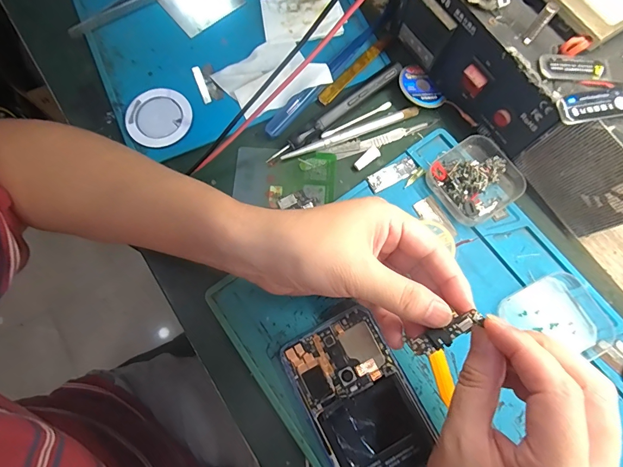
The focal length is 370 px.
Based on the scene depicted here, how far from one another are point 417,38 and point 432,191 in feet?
0.415

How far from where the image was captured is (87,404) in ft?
1.462

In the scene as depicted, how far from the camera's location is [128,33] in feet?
1.136

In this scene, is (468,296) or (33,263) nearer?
(468,296)

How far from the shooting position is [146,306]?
41.68 inches

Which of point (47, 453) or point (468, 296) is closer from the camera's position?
point (468, 296)

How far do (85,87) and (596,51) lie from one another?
404 mm

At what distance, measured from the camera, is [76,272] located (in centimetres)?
100.9

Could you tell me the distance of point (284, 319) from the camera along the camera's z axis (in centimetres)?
28.4

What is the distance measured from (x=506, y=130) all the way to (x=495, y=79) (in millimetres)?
41

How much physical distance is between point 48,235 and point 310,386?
977 mm

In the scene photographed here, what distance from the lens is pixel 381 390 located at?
0.867 ft

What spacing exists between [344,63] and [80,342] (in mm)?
1068

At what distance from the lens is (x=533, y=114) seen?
0.260m

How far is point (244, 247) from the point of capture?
8.38 inches

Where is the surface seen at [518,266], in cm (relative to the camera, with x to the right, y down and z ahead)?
(16.4, 2.6, 29.6)

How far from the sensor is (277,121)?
32.0cm

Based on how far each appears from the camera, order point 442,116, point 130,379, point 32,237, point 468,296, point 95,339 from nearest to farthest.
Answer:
1. point 468,296
2. point 442,116
3. point 130,379
4. point 32,237
5. point 95,339

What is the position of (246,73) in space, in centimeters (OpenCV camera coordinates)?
(-5.9, -14.4, 33.2)

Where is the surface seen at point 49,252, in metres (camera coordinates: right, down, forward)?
(-0.698, 0.050, 0.966)

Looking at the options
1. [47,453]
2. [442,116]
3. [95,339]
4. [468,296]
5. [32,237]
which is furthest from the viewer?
[95,339]

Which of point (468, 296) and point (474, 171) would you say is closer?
point (468, 296)
